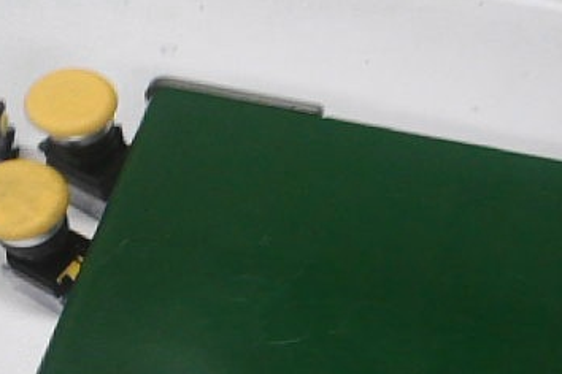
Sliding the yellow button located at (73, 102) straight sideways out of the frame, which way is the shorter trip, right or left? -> left
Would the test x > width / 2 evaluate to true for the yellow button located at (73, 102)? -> no
